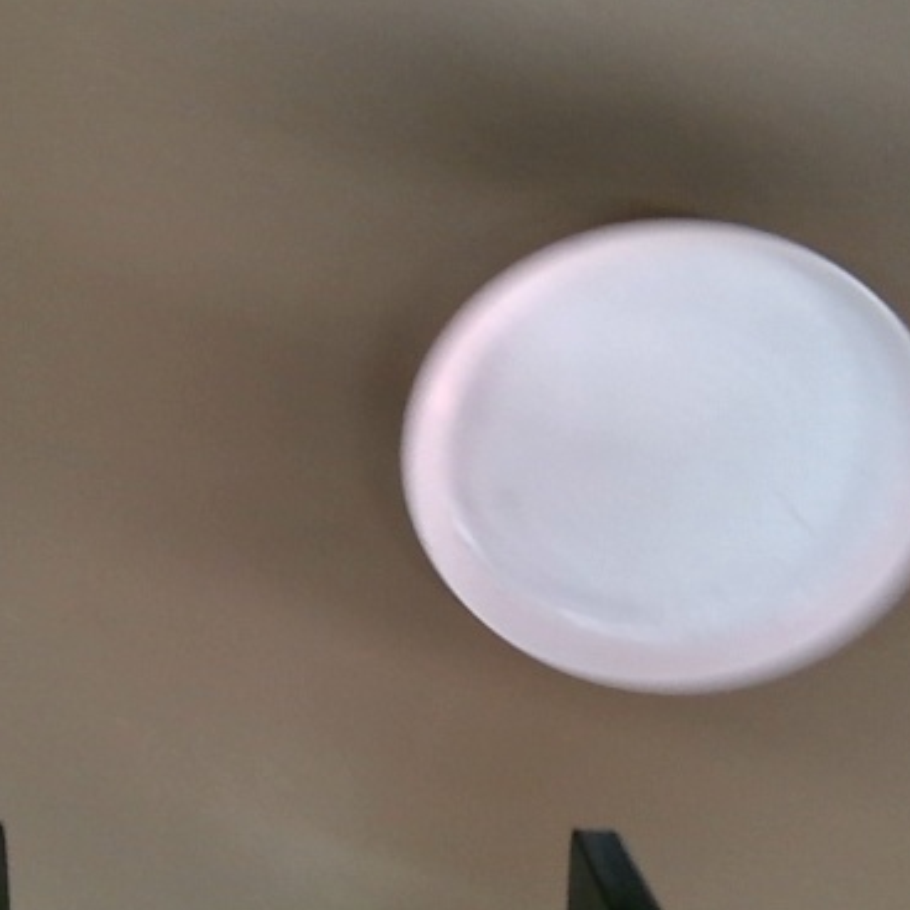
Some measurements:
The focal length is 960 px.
**Looking down the gripper's axis, how far ahead of the tips is the pink plate at (676, 451)? Reply in plain English.**
Approximately 198 millimetres.

**left or right for the pink plate at (676, 451)
Reply in plain English.**
The answer is right.

**Vertically, in the gripper's view, how far is the pink plate at (676, 451) from the jaws' center line? Reply in plain English.**
You need 57 millimetres up.

